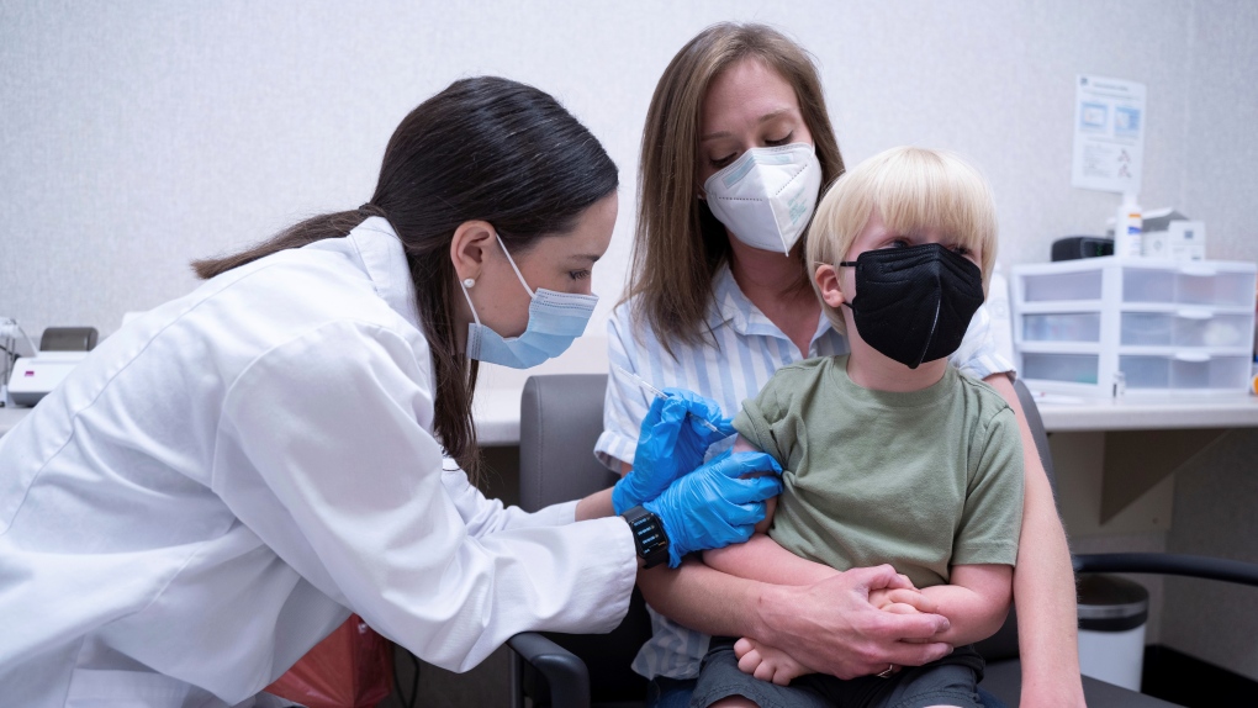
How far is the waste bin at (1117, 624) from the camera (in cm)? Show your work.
Edges: (1114, 574), (1106, 682)
Actual size ≈ 28.8 cm
Apparent size = √((1114 - 1106)² + (682 - 574)²) = 108 px
Focal length ≈ 830 px
Distance = focal length × actual size / apparent size = 830 × 28.8 / 108 = 221.3 cm
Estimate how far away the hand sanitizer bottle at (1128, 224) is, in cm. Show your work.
Edges: (1129, 192), (1126, 256)
Actual size ≈ 19.5 cm
Apparent size = √((1129 - 1126)² + (256 - 192)²) = 64 px
Distance = focal length × actual size / apparent size = 830 × 19.5 / 64 = 252.9 cm
